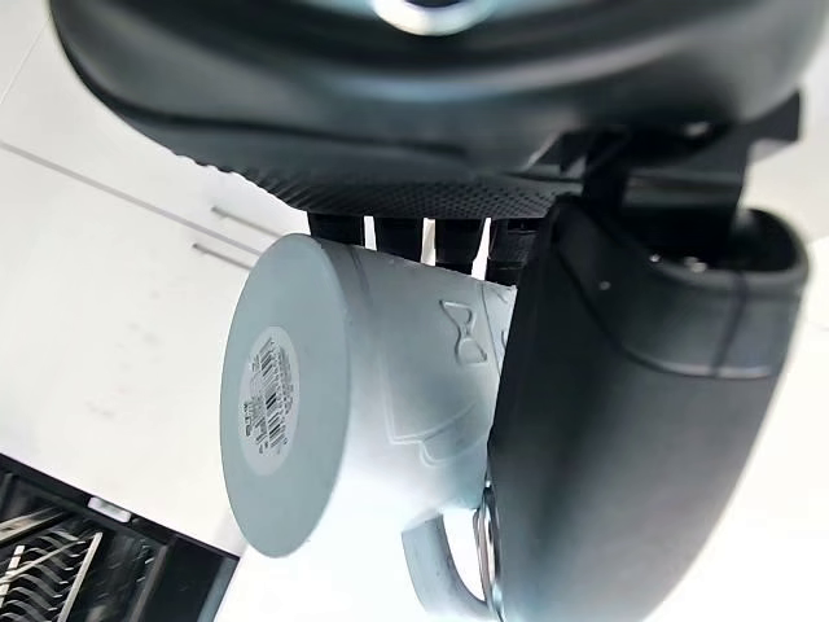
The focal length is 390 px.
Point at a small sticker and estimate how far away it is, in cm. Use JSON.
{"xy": [268, 391], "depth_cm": 9.4}
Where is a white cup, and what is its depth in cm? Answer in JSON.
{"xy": [364, 357], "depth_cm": 7.4}
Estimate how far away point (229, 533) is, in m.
0.549
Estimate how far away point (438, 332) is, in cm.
8.6
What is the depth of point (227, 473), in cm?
10.5
